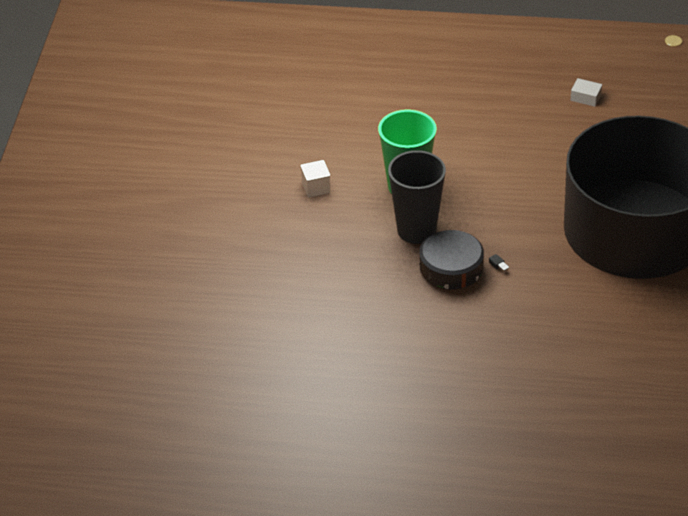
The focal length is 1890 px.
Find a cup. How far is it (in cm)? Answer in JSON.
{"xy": [416, 193], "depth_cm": 247.0}
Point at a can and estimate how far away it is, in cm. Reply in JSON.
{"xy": [451, 259], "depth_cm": 247.3}
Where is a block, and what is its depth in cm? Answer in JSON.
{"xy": [586, 92], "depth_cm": 273.8}
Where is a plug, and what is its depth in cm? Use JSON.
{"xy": [498, 263], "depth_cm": 250.2}
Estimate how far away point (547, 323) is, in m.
2.435
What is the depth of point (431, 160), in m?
2.514
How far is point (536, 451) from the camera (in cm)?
228.2
